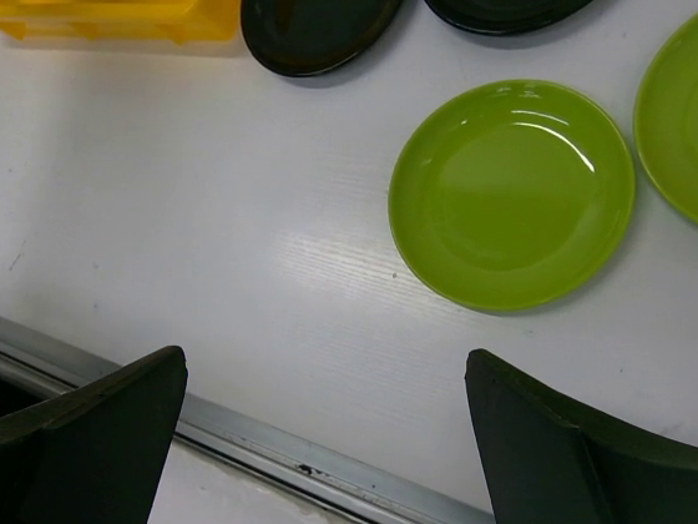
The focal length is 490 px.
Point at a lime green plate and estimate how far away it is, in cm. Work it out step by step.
Location: (512, 187)
Opposite edges: (401, 250), (622, 139)
Apparent size = sqrt((622 - 401)^2 + (250 - 139)^2) = 247 px
True size: about 15.1 cm
Distance from the camera = focal length * true size / apparent size = 490 * 15.1 / 247 = 30.0 cm
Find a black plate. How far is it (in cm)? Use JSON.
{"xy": [299, 38], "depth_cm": 40.0}
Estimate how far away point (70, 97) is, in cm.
52.2
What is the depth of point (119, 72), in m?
0.493
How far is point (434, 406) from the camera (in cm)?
33.3
